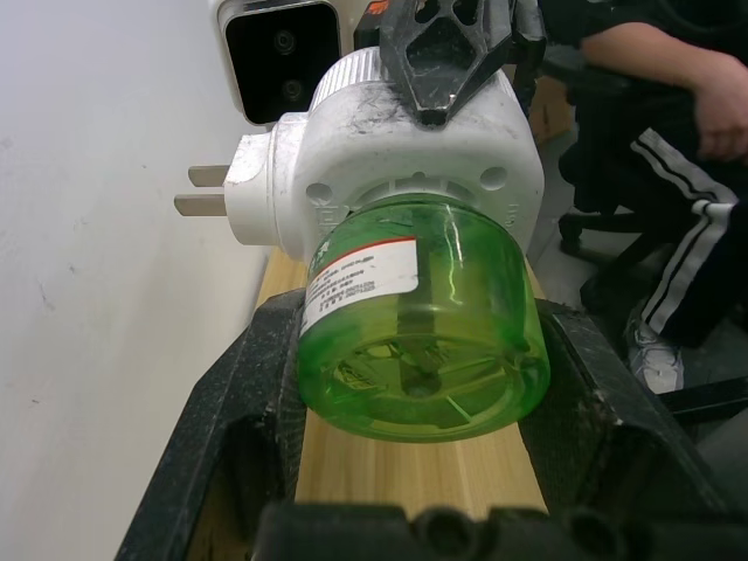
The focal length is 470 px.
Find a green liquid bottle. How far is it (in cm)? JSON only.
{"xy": [422, 350], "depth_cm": 6.7}
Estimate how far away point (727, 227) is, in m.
0.78
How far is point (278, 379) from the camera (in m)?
0.07
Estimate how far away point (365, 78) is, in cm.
9.2
